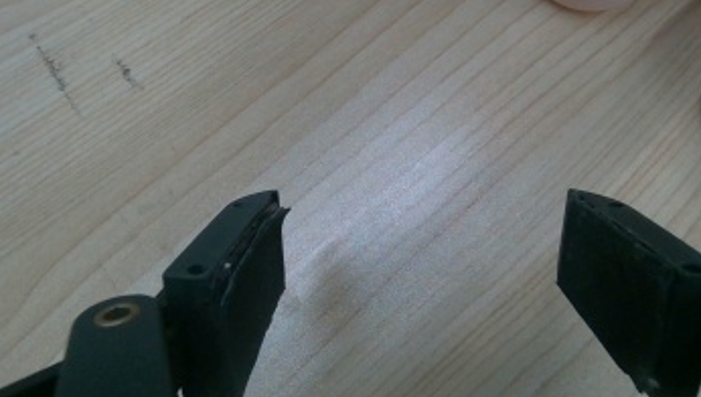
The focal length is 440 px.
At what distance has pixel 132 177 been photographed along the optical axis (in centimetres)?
14.5

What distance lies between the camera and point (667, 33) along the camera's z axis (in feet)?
0.453

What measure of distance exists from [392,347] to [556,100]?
92 millimetres

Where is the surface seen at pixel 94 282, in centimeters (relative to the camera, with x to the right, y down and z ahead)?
(-7.8, 2.6, 13.7)

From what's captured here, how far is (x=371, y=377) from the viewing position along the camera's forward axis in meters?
0.121

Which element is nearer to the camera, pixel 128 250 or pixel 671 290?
pixel 671 290

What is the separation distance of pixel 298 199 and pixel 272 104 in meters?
0.035

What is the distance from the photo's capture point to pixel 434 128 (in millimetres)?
138

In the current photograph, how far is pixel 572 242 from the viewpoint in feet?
0.298

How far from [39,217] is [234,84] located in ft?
0.247

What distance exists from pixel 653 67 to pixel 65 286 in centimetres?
19.8

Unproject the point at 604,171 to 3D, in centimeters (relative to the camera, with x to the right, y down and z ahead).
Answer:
(7.7, -0.8, 12.9)

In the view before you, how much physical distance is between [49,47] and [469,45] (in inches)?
5.89

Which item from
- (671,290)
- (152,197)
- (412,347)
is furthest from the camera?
(152,197)

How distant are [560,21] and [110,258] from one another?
16.5 cm

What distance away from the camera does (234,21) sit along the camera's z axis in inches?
6.21

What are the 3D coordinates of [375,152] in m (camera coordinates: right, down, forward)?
(0.008, -0.014, 0.138)

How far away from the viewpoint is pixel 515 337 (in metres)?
0.119

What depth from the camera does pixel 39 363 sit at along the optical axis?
0.133 meters

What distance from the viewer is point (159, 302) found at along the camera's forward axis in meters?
0.070

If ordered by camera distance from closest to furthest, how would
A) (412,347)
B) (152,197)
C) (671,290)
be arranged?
(671,290) < (412,347) < (152,197)

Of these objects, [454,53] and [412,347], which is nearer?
[412,347]
